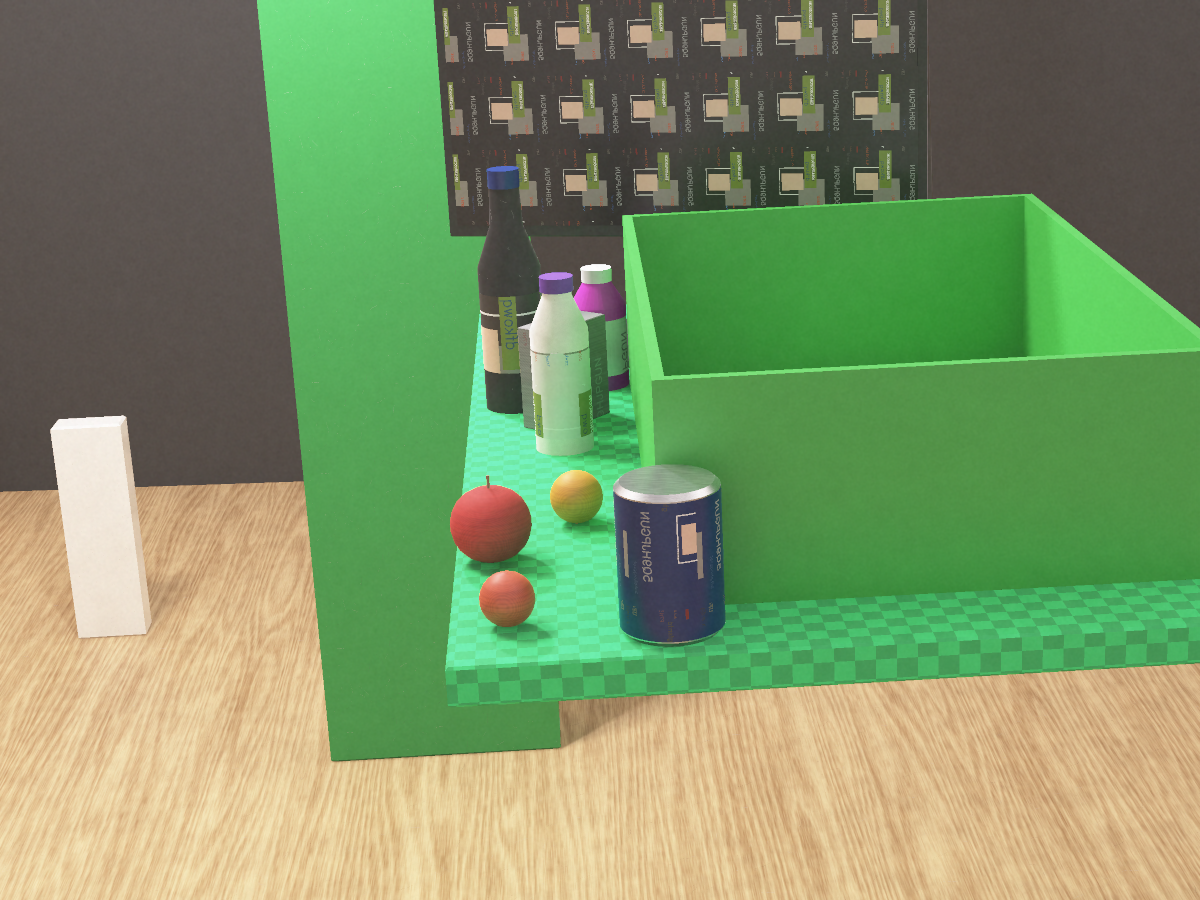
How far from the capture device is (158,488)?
458.6cm

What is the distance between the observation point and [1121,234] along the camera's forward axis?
170.99 inches

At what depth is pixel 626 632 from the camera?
1.41 metres

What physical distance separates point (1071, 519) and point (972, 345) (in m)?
0.59

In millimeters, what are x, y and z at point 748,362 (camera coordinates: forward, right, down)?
(2027, 147, -87)

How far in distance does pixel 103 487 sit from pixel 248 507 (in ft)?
2.55

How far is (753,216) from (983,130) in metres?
2.44

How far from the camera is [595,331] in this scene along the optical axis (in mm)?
1908

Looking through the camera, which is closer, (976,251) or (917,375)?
(917,375)

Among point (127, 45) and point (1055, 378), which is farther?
point (127, 45)

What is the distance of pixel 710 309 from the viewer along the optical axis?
201.0 cm

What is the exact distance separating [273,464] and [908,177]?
2749 millimetres

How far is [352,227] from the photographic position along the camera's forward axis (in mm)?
2957

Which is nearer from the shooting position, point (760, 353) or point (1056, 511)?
point (1056, 511)

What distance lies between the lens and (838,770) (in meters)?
3.10

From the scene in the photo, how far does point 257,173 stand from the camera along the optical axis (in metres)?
4.38

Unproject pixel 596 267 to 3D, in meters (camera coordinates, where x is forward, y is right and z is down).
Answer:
(2.007, -0.003, -0.179)
